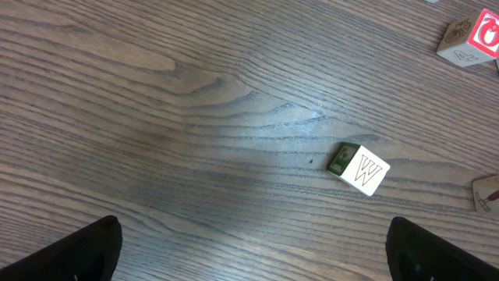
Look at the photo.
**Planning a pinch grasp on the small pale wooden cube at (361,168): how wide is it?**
~4 centimetres.

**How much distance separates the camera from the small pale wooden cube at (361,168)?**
~20 centimetres.

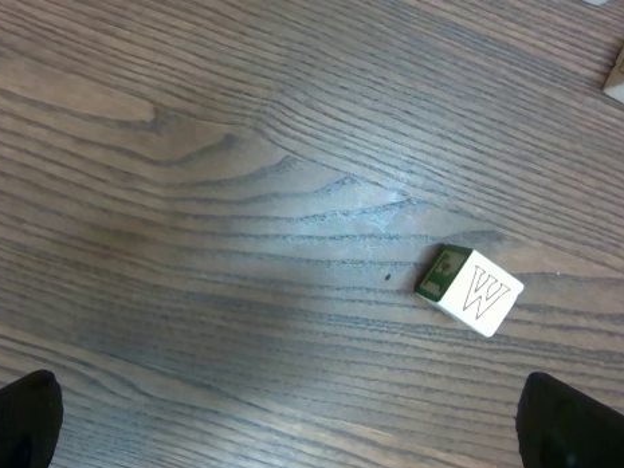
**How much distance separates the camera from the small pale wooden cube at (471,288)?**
~20 centimetres.

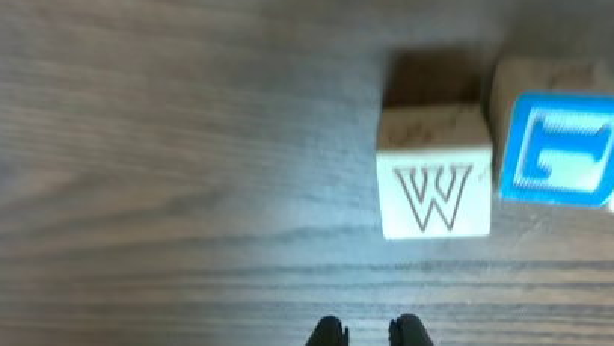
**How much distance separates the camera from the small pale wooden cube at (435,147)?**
~13 centimetres.

